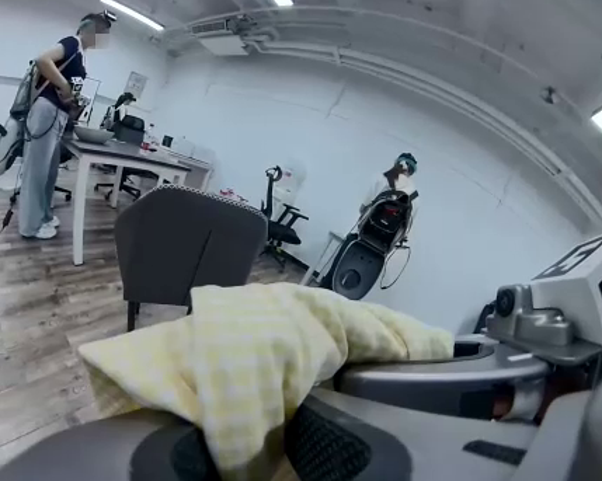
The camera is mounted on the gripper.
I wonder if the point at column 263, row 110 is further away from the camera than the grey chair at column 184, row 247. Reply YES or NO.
YES
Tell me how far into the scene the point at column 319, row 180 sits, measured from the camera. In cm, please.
287.5 cm
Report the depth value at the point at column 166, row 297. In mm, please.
532 mm
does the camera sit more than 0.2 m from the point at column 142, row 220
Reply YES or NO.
YES
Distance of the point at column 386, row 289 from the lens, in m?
2.570 m
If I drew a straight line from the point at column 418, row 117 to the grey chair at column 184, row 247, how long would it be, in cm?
312.2 cm
